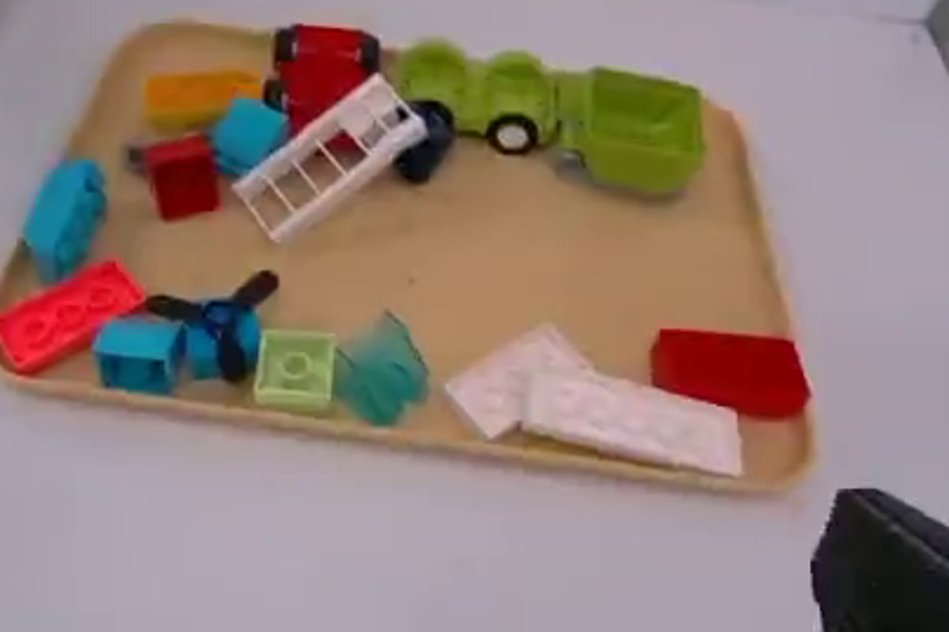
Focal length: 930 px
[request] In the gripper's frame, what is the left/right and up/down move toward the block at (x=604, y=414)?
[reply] right 9.6 cm, then down 18.3 cm
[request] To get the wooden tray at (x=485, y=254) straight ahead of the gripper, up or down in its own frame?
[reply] down
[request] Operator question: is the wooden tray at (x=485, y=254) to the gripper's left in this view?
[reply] nope
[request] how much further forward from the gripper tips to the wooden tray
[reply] ~35.4 cm
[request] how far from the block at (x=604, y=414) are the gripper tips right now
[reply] ~32.6 cm
